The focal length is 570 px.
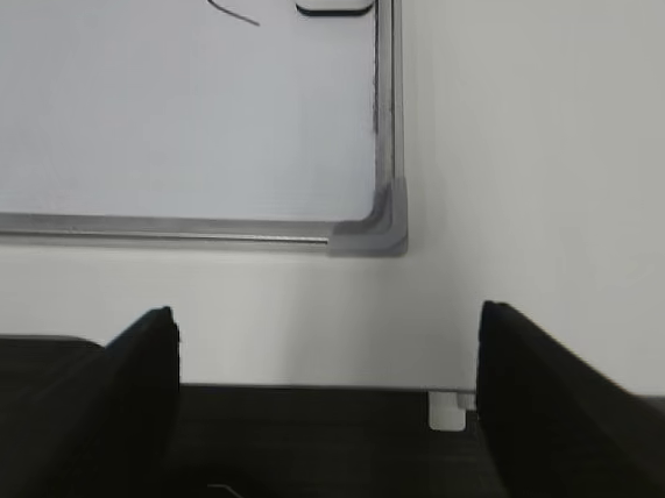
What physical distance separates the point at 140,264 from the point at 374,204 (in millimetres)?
143

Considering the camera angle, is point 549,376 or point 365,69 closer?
point 549,376

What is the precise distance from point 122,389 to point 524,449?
67 mm

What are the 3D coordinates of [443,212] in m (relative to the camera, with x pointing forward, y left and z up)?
(0.347, -0.067, 0.022)

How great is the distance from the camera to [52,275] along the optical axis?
0.339 m

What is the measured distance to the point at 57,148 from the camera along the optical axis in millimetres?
365

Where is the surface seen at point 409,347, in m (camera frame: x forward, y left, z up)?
(0.320, -0.043, -0.054)

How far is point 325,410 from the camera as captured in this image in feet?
3.194

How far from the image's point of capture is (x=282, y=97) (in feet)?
1.227

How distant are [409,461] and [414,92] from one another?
0.781 meters

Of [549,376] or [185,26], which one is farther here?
[185,26]

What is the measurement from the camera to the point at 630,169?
353 millimetres

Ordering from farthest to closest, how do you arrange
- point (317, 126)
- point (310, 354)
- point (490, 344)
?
point (317, 126)
point (310, 354)
point (490, 344)

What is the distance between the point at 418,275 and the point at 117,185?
0.193 m

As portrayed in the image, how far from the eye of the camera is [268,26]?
1.296 feet

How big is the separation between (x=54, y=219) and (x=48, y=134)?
0.064m

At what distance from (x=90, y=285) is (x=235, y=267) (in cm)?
8.5

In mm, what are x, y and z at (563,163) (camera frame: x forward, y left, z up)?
(355, -143, 53)

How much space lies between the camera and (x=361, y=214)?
342 millimetres

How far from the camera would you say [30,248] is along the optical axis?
1.131 ft

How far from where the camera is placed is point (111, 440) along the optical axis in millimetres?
88

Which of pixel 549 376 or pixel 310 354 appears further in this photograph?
pixel 310 354

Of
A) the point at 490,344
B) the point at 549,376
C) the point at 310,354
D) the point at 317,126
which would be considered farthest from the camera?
the point at 317,126
